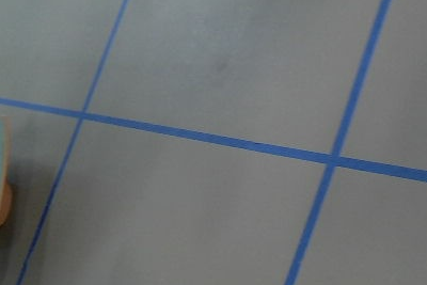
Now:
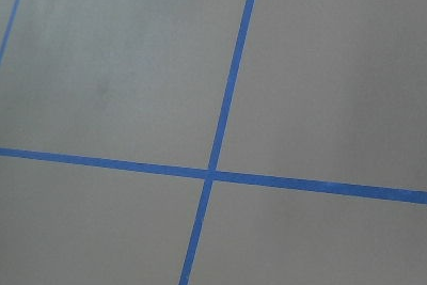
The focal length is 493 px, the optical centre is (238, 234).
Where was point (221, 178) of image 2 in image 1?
[344, 164]
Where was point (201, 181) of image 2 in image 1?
[322, 166]
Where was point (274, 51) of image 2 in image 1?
[415, 37]
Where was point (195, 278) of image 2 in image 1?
[310, 264]
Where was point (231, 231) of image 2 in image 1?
[352, 220]
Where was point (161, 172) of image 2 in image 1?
[279, 154]
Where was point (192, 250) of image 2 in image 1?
[308, 236]
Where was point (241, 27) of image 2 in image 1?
[379, 10]
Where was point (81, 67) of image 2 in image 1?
[200, 43]
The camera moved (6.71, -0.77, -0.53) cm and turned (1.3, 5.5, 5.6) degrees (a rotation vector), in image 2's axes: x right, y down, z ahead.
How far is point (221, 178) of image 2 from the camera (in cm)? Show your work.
Same point in image 1: (344, 164)
Lens distortion: small
With the camera's turn undone = (344, 164) rotated by (-1.3, -5.5, -5.6) degrees = (289, 169)
Disparity in x = 289 - 221 = 68 px
Pixels from centre = 289 - 238 = 51 px
Depth = (focal length * move right - pixels from centre * move ahead) / disparity = (493 * 6.71 - 51 * (-0.53)) / 68 = (3308.03 - (-27.03)) / 68 = 3335.06 / 68 = 49.0 cm
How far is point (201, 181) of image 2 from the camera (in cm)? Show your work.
Same point in image 1: (322, 166)
Lens distortion: small
With the camera's turn undone = (322, 166) rotated by (-1.3, -5.5, -5.6) degrees = (267, 173)
Disparity in x = 267 - 201 = 66 px
Pixels from centre = 267 - 238 = 29 px
Depth = (focal length * move right - pixels from centre * move ahead) / disparity = (493 * 6.71 - 29 * (-0.53)) / 66 = (3308.03 - (-15.37)) / 66 = 3323.4 / 66 = 50.4 cm
